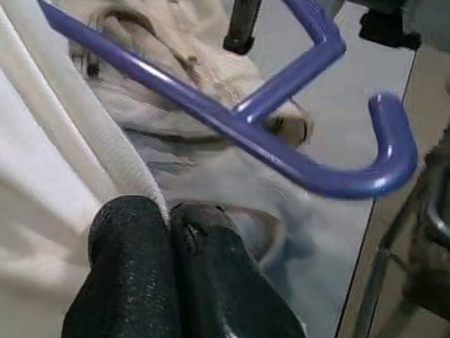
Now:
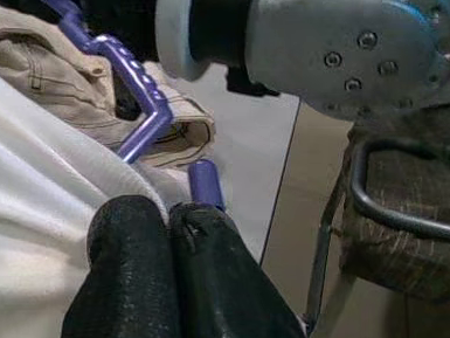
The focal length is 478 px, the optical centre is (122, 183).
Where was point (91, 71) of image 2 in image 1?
[186, 58]
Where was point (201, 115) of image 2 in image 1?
[300, 115]
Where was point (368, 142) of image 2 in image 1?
[449, 166]
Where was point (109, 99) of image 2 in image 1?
[200, 88]
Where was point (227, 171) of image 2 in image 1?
hidden
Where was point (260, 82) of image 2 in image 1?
moved
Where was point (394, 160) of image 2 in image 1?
out of view
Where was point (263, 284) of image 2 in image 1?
on the gripper
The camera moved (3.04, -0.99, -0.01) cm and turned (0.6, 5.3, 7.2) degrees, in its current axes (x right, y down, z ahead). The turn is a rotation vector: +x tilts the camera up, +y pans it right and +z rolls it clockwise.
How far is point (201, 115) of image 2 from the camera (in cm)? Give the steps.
Match in image 1: (300, 115)
Lens distortion: small
With the camera's turn undone = (300, 115) rotated by (-0.6, -5.3, -7.2) degrees = (242, 104)
Disparity in x = 242 - 201 = 41 px
Pixels from centre = 242 - 122 = 120 px
Depth = (focal length · move right - pixels from centre · move ahead) / disparity = (478 · 3.04 - 120 · (-0.01)) / 41 = (1453.12 - (-1.2)) / 41 = 1454.32 / 41 = 35.5 cm
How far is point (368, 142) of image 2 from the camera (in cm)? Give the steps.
Match in image 1: (449, 166)
Lens distortion: too large to triangulate
Estimated depth ≈ 81.5 cm
